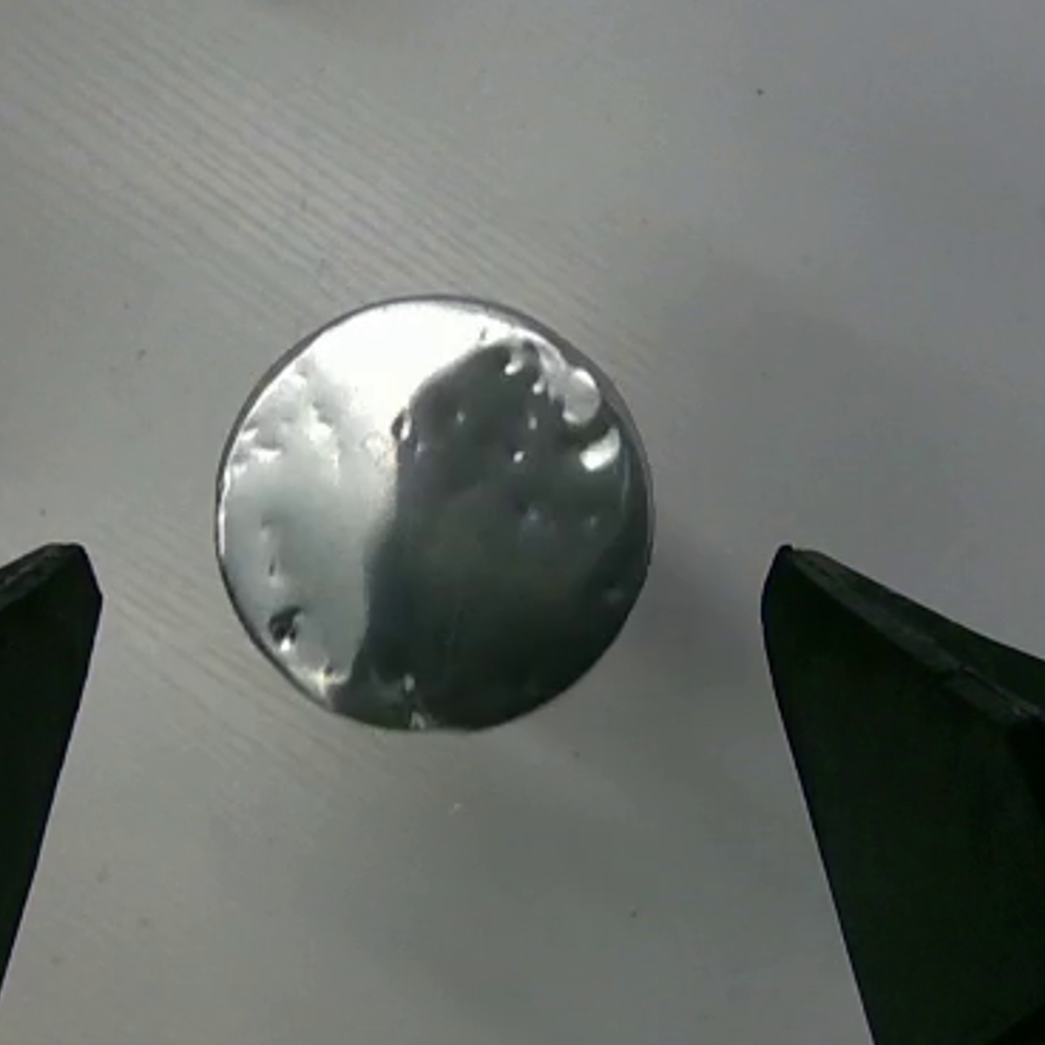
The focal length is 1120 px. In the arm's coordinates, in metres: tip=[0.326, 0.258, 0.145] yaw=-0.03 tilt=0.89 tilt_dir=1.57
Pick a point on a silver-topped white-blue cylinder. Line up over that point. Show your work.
Silver-topped white-blue cylinder: pixel (433, 512)
Where the gripper would land: (422, 569)
Error right in the image ≈ 0.002 m
Error up in the image ≈ 0.008 m
Image right, in the arm's axes = (cos(yaw), sin(yaw)) = (cos(-0.03), sin(-0.03)) = (1.000, -0.030)
Image up, in the arm's axes = (-sin(yaw), cos(yaw)) = (0.030, 1.000)
Move = error right × image right + error up × image up = 0.002 × (1.000, -0.030) + 0.008 × (0.030, 1.000) = (0.002, 0.008) m
New position = tip + move = (0.326, 0.258) + (0.002, 0.008) = (0.328, 0.266) m
Distance to move = √(0.002² + 0.008²) = 0.008 m
Lined up already (within 0.02 m)? 0.008 < 0.02, so yes
